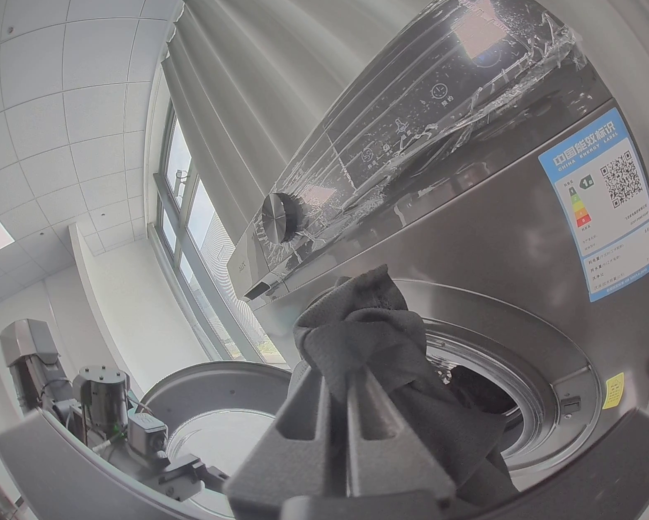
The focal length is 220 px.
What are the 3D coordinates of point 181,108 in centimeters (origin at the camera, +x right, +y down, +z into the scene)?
(-95.7, -96.5, 106.7)

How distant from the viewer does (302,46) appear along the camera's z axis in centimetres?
57.7

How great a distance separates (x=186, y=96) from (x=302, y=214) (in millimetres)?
1489

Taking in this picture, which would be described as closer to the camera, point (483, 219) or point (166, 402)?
point (483, 219)

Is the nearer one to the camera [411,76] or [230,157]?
[411,76]

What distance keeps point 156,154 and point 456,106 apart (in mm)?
3177

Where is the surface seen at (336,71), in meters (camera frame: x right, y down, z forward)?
(0.031, -0.626, 0.563)

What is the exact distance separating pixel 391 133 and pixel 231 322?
2.695 metres

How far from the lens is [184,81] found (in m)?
0.965

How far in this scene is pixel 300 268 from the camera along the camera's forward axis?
0.262 metres

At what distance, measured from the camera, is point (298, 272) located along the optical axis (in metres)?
0.269

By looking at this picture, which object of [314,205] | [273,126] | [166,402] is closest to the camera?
[314,205]

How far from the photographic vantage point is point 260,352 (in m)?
2.398

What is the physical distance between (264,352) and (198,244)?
1.474 m

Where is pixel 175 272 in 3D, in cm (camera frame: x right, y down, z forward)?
(-235.5, 22.4, 304.1)

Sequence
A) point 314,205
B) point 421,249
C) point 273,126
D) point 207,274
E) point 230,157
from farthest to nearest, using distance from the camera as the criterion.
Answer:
point 207,274, point 230,157, point 273,126, point 314,205, point 421,249

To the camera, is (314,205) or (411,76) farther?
(314,205)

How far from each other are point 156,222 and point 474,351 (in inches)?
166.38

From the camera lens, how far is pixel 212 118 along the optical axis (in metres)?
0.919

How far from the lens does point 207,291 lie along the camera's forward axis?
2.406 metres

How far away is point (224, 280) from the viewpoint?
2280 mm

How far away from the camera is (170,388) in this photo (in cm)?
30.3

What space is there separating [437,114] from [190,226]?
111.04 inches
